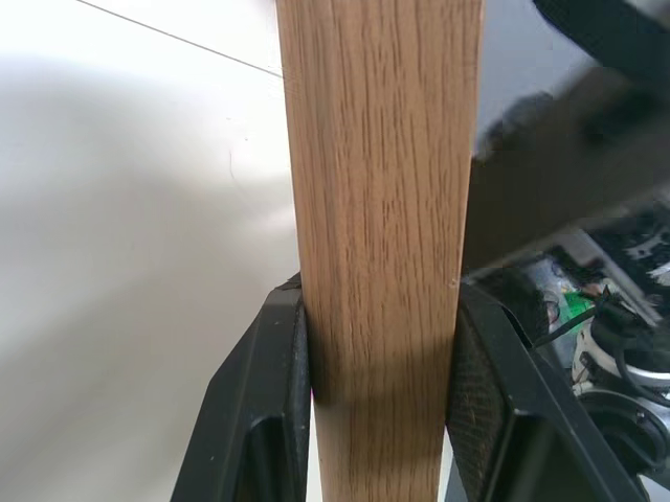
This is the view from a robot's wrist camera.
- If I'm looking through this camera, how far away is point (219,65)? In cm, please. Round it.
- About 29 centimeters
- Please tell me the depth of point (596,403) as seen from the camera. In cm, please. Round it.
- About 29 centimeters
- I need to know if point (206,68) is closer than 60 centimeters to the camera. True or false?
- True
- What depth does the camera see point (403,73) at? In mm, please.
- About 60 millimeters
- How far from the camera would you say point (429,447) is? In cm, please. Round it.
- About 8 centimeters
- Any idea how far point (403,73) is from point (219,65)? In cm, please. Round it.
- About 27 centimeters
